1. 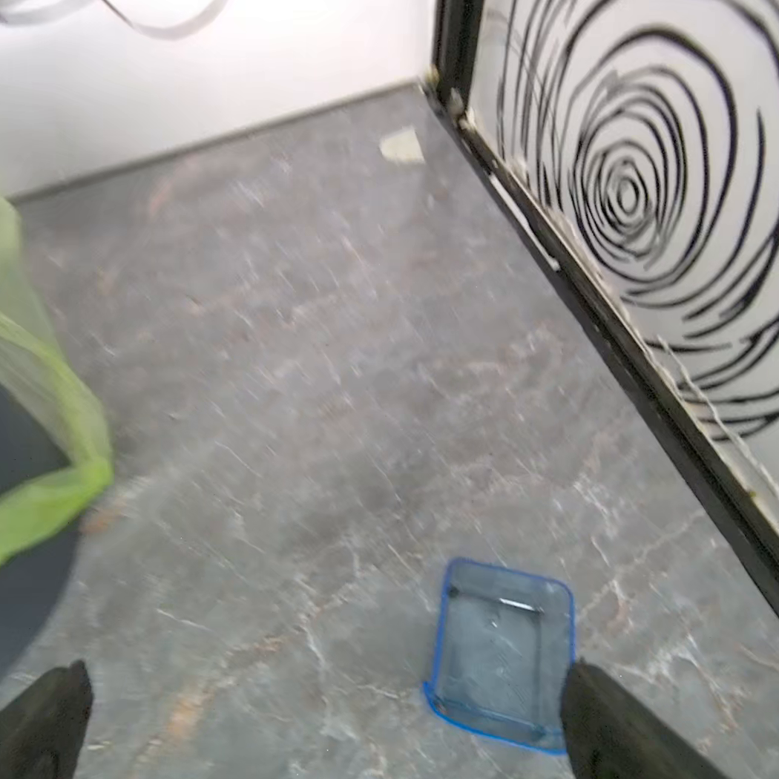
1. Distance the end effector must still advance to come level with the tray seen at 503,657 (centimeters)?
8.4 cm
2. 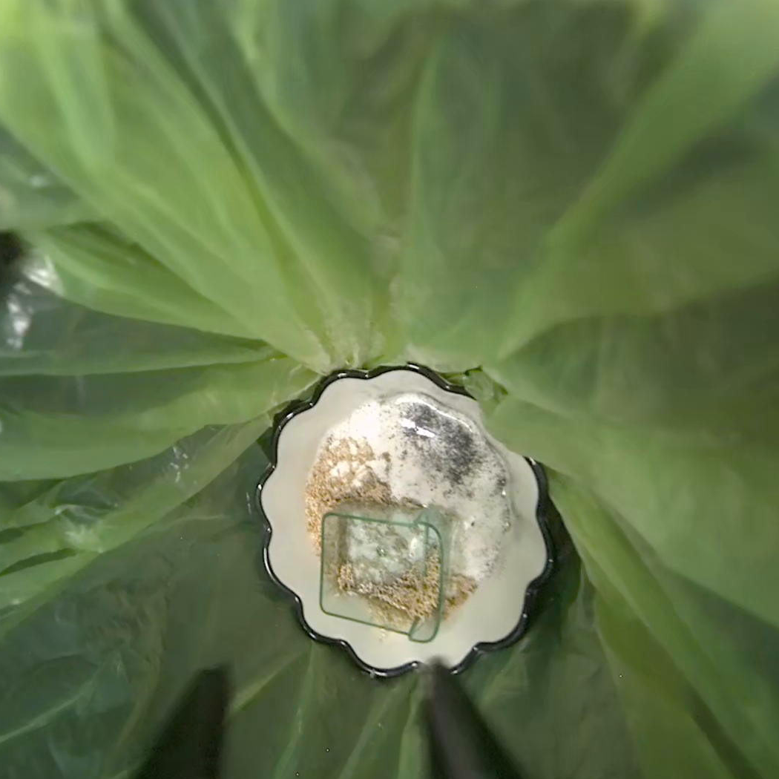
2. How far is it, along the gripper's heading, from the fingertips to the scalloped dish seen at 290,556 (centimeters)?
12.7 cm
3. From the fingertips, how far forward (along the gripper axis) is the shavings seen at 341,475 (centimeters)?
17.9 cm
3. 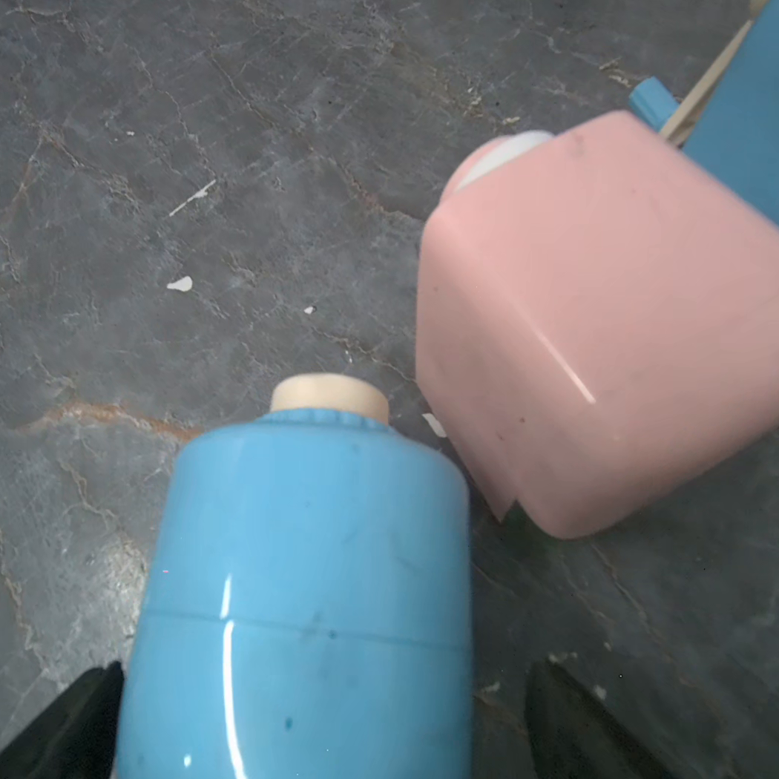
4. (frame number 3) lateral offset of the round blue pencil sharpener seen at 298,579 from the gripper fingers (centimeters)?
Left 0.4 cm
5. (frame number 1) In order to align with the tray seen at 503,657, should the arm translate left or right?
Right
